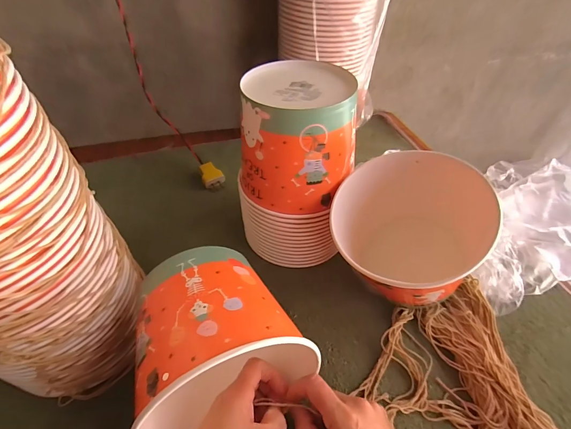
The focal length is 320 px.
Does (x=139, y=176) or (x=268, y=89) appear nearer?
(x=268, y=89)

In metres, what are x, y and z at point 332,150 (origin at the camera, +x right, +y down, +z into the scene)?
(0.052, -0.071, 0.352)

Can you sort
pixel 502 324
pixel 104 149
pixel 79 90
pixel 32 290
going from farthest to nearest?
pixel 104 149
pixel 79 90
pixel 502 324
pixel 32 290

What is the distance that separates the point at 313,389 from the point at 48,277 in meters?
0.244

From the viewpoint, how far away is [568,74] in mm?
895

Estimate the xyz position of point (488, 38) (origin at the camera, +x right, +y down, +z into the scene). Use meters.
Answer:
(0.488, -0.422, 0.762)

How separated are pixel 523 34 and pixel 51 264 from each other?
1.050m

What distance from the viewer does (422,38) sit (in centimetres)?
72.4

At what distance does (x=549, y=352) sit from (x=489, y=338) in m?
0.077

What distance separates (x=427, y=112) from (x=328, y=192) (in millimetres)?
642

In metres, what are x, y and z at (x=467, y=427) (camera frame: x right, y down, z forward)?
(0.185, 0.216, 0.322)

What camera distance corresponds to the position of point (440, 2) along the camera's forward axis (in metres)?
0.673

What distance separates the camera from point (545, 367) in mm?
369

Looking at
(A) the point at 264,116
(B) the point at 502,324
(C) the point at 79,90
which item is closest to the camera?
(A) the point at 264,116

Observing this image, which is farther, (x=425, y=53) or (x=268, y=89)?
(x=425, y=53)

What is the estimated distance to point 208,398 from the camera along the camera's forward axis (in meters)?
0.314

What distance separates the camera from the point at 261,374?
31.5 cm

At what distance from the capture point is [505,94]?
0.897m

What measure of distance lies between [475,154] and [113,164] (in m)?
1.014

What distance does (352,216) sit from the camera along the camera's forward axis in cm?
40.8

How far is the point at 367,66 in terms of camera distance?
0.545m

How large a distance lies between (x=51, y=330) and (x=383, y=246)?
386 millimetres

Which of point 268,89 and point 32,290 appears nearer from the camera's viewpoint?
point 32,290
